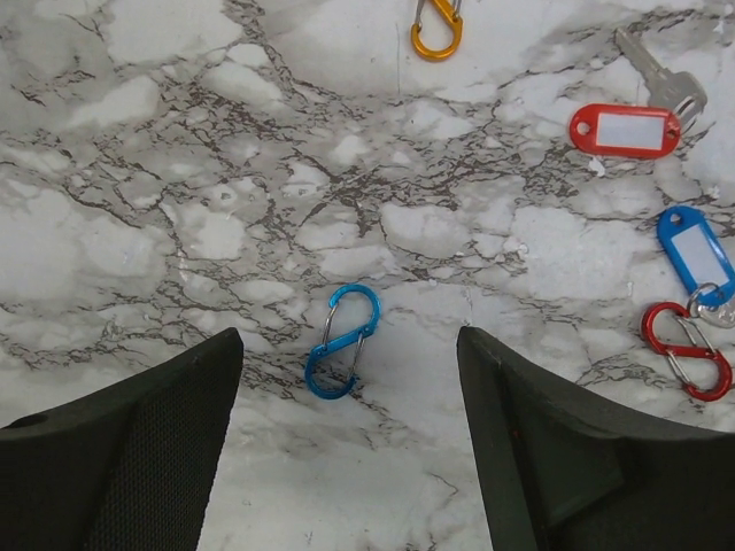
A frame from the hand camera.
Q: Of two statements, 'the red-tagged key at pixel (624, 131) is left of the centre' and 'the red-tagged key at pixel (624, 131) is right of the centre', which is false, the second or the first?
A: the first
Q: Suppose the red-tagged key at pixel (624, 131) is to be moved into the blue carabiner's column of the photo. Is the needed shift toward the left?
A: yes
Q: If a robot asked for the leftmost of the blue-tagged key at pixel (693, 247) and the blue carabiner picked the blue-tagged key at pixel (693, 247), did it make a mistake?
A: yes
Q: If the photo were read like a map with north at the top, which of the blue carabiner or the red-tagged key at pixel (624, 131) would be further south?
A: the blue carabiner
